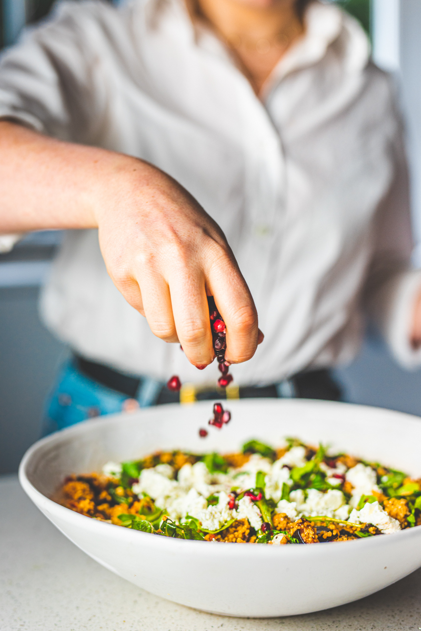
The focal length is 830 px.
The Euclidean distance from the black belt at pixel (x=294, y=382) to the belt buckle at pixel (x=196, y=389) measures 4.8 inches.
In camera coordinates, the surface at (x=263, y=141) has a depth of 33.8 inches.
The surface at (x=209, y=160) sits 33.4 inches from the camera.
The picture puts the black belt at pixel (x=294, y=382) at a depth of 35.8 inches.
A straight line from the surface at (x=325, y=189) to the surface at (x=209, y=160) would be 5.0 inches long.
From where the picture was taken, the belt buckle at pixel (x=196, y=389) is about 33.5 inches away.
distance from the surface at (x=121, y=393) to the surface at (x=263, y=141) is roughly 12.0 inches
The distance from the camera to the surface at (x=325, y=189) comes out to 34.6 inches.
